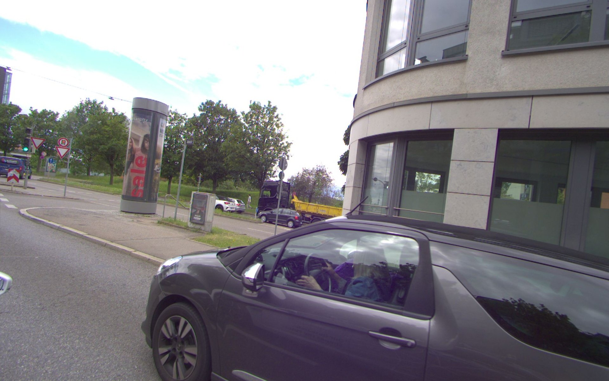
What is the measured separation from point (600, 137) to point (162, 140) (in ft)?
47.3

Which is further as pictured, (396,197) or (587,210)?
(396,197)

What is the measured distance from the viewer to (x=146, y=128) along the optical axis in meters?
13.4

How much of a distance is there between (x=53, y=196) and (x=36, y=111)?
37.7 metres

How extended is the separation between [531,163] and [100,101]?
65.7 m

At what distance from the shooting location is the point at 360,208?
690cm

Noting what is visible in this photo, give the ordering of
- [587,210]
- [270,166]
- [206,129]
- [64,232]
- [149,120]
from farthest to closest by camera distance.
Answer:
[206,129] → [270,166] → [149,120] → [64,232] → [587,210]

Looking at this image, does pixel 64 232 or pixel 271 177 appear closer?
pixel 64 232

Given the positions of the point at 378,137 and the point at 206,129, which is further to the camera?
the point at 206,129

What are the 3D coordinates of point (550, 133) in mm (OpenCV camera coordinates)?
(3575, -928, 4579)

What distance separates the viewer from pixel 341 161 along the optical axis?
12.6 meters

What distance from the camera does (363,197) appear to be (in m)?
6.84

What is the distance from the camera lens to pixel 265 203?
98.1 ft

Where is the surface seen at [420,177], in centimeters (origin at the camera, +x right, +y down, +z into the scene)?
(205, -38, 559)

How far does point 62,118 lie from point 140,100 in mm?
53504

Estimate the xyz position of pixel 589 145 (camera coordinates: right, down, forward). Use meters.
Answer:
(3.94, -0.71, 4.35)

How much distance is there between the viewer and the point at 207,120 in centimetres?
4044

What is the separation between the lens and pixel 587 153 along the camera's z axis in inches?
172

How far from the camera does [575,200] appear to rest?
173 inches

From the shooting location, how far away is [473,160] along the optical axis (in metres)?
4.90

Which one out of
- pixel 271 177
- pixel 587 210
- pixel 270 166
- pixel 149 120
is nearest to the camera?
pixel 587 210

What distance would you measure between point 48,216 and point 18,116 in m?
56.1

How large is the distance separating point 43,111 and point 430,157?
5846cm
